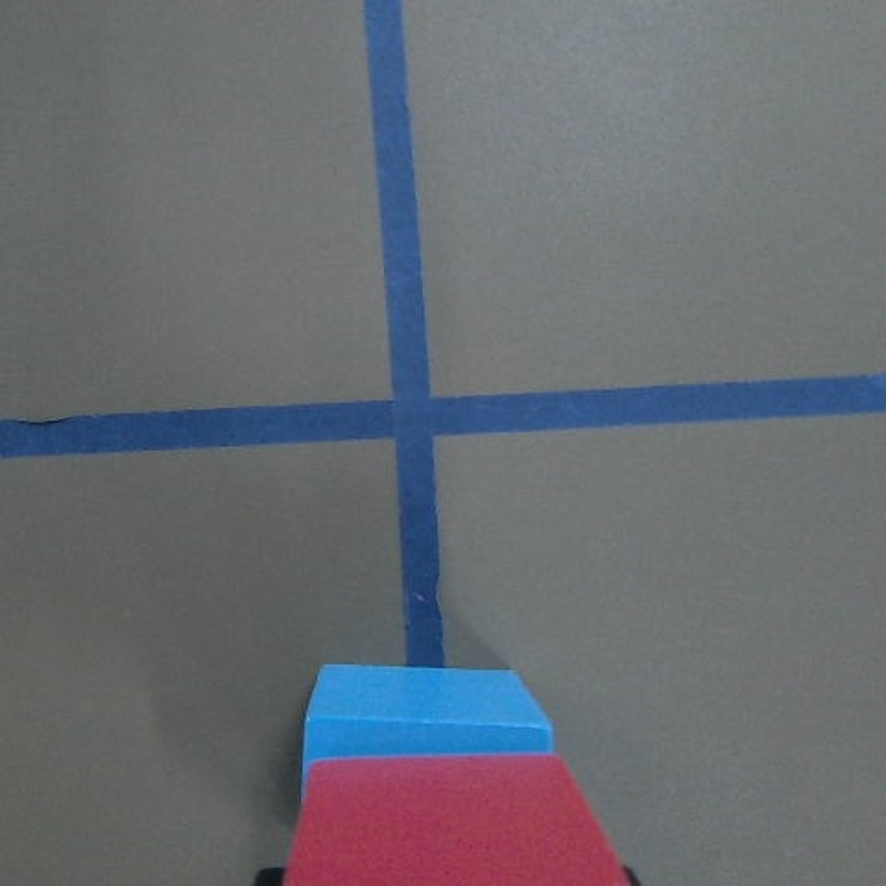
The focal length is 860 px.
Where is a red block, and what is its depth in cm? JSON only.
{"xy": [504, 820], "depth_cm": 14.8}
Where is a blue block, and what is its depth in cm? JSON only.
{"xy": [443, 696], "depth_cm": 19.4}
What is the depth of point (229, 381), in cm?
22.6
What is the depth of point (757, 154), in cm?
22.9
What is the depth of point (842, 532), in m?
0.225
